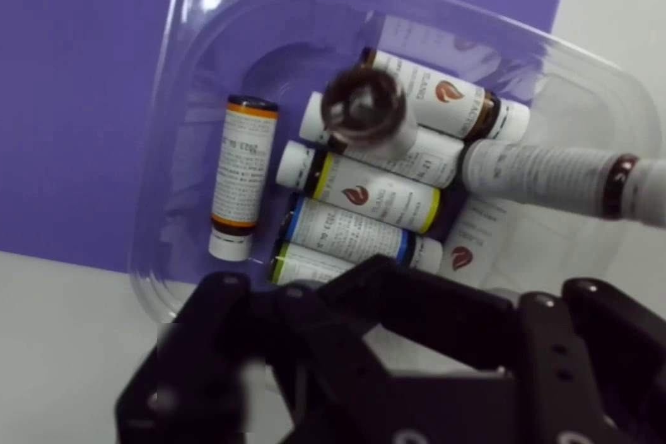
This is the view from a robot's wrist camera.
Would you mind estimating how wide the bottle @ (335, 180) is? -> 2.2cm
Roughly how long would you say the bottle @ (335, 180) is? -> 7.4cm
